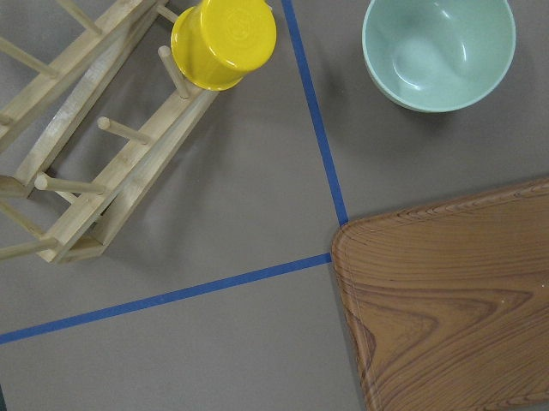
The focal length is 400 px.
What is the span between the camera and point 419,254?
0.397 metres

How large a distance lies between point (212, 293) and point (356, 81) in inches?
10.51

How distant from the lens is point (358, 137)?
1.354 feet

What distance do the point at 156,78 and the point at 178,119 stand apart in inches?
3.50

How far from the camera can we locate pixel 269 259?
0.416 meters

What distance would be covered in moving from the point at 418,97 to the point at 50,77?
346 millimetres

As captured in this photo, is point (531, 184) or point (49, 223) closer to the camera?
point (531, 184)

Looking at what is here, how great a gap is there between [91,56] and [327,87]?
23.1cm

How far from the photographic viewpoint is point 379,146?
41.1cm

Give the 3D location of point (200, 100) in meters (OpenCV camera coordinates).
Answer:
(-0.074, -0.106, 0.394)

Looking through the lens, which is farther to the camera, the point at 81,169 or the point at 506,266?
the point at 81,169

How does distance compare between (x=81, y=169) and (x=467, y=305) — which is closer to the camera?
(x=467, y=305)

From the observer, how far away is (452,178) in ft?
1.332

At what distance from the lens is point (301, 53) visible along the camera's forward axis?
1.368ft

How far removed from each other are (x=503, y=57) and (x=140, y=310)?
429 mm

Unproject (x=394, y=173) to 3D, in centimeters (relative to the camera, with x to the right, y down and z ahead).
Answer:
(12.2, -3.5, 41.0)

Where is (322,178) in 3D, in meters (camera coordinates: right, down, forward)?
(0.049, -0.031, 0.414)

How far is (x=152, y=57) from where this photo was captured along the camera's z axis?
0.425m

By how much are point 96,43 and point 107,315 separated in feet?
0.896

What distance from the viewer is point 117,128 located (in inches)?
11.34

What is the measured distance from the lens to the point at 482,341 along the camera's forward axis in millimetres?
393
